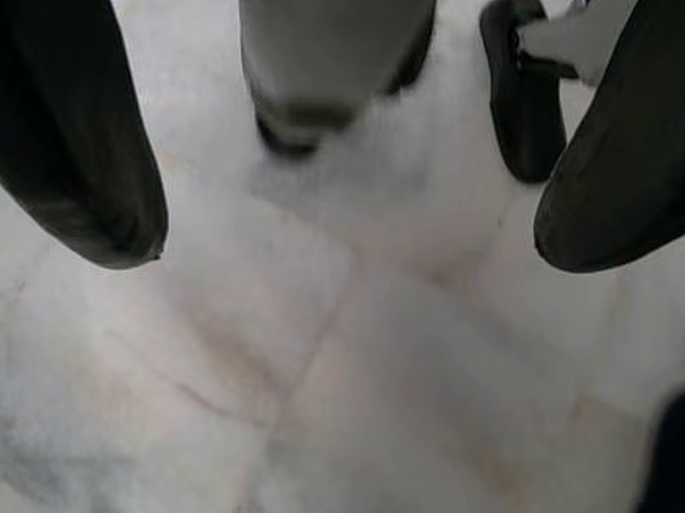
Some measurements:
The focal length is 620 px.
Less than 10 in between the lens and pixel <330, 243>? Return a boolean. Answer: false
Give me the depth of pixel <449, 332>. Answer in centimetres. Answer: 60.1
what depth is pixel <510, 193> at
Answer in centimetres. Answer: 61.2
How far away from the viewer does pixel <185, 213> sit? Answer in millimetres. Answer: 589
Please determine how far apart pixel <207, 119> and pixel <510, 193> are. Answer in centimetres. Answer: 29.9
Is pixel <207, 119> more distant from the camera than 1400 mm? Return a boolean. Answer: false
